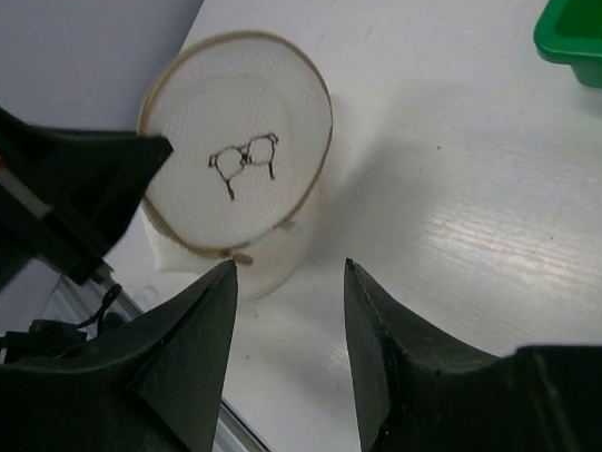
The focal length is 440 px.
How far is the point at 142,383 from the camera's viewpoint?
6.6 cm

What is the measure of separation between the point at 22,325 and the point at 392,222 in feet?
2.118

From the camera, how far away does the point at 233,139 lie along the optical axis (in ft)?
1.000

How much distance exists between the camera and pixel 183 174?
293mm

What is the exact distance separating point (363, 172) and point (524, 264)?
157 millimetres

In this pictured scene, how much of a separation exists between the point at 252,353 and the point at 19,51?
51.8 cm

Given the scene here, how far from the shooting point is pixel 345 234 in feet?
1.247

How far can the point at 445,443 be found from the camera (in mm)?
52

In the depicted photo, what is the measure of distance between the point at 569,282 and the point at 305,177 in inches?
7.71

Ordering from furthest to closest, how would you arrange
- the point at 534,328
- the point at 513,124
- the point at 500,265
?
the point at 513,124 → the point at 500,265 → the point at 534,328

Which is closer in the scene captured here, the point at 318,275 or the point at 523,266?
the point at 523,266

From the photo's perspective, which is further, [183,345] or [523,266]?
[523,266]

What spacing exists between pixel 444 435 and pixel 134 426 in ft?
0.142

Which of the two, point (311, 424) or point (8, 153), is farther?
point (311, 424)

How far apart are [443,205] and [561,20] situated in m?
0.139

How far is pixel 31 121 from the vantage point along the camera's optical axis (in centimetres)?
61.8

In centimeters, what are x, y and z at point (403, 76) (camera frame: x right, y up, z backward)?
(9.2, 13.4, -38.9)

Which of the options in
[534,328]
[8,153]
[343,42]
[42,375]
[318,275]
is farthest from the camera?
[343,42]

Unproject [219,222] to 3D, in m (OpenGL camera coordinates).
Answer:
(-0.060, 0.003, -0.322)

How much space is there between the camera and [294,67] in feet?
1.000

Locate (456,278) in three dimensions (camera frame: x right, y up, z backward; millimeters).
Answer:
(109, -37, -307)

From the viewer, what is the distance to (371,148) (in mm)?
389

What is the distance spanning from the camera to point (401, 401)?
0.062 m
